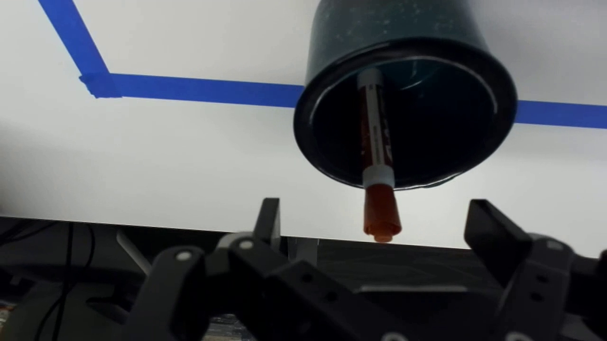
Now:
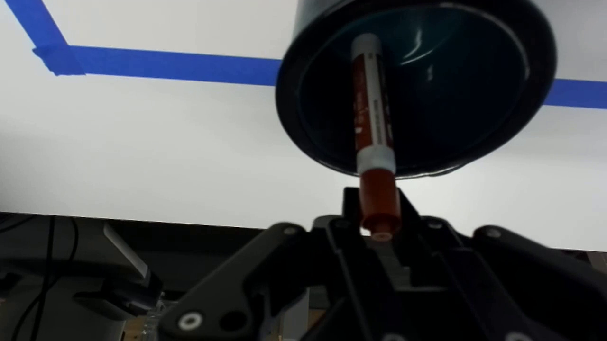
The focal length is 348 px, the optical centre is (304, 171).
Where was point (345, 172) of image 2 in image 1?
[351, 184]
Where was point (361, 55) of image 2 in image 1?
[363, 87]
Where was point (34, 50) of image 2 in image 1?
[80, 77]
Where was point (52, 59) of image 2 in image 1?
[95, 85]
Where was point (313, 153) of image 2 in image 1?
[323, 168]
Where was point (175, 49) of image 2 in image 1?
[202, 77]
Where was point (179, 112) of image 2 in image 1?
[202, 129]
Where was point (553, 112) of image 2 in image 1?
[536, 131]
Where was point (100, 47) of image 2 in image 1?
[137, 75]
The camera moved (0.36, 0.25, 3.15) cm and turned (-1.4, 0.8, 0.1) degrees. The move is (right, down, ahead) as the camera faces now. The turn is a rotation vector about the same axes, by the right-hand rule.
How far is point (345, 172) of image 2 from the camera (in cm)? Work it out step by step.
In image 1: (351, 184)
Lens distortion: small
With the camera's turn undone = (351, 184) rotated by (1.4, -0.8, -0.1) degrees = (346, 175)
Parallax in y = 175 - 172 = 3 px, too small to triangulate
Depth: about 17.6 cm
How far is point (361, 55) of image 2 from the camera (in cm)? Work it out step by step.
In image 1: (363, 87)
Lens distortion: small
With the camera's turn undone = (363, 87) rotated by (1.4, -0.8, -0.1) degrees = (358, 78)
Parallax in y = 78 - 55 = 23 px
Pixels from centre = 78 - 171 = -93 px
Depth = (focal length * move down - pixels from centre * move ahead) / parallax = (348 * 0.25 - (-93) * 3.15) / 23 = (87 - (-292.95)) / 23 = 379.95 / 23 = 16.5 cm
